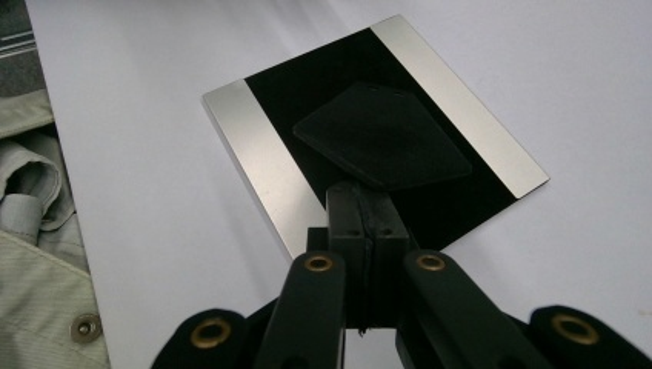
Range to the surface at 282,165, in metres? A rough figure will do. approximately 0.20 m
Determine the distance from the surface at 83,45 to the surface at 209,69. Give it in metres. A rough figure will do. approximately 0.09 m
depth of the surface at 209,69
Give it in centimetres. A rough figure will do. approximately 23 cm
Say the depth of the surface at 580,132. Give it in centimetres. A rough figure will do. approximately 22 cm
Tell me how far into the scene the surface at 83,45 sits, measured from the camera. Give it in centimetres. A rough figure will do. approximately 23 cm
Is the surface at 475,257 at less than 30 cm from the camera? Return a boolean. true
